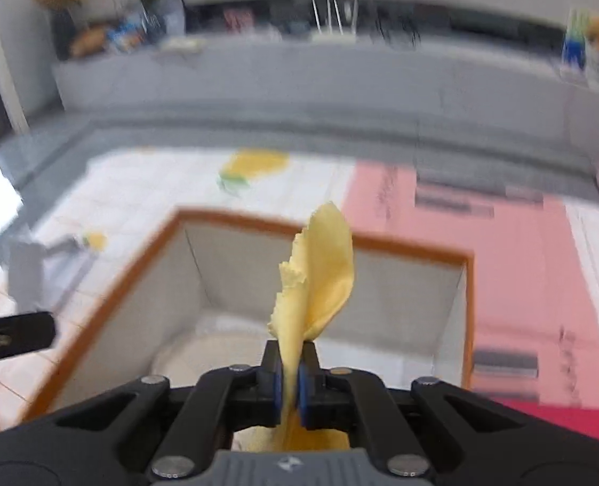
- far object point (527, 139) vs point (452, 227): Point (527, 139).
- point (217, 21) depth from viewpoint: 1.72 metres.
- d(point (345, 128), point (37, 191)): 1.25 metres.
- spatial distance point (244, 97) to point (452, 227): 1.48 metres.
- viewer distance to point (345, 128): 1.49 metres.
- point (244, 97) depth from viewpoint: 1.68 metres.
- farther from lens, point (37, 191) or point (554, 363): Point (37, 191).
